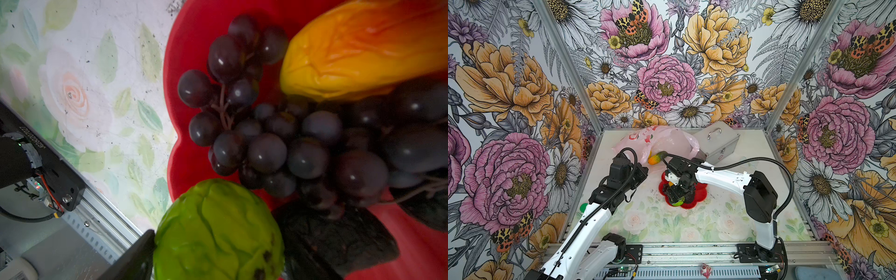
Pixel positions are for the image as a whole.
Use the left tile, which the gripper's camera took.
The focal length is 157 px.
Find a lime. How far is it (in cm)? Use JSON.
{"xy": [218, 230], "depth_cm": 6.7}
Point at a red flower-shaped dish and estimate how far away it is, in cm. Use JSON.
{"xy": [191, 43], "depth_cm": 8.4}
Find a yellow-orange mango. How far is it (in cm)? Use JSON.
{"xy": [352, 54], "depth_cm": 6.4}
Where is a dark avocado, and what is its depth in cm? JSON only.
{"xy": [334, 242], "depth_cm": 8.9}
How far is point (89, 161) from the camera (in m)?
0.213
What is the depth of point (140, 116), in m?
0.165
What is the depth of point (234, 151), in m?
0.075
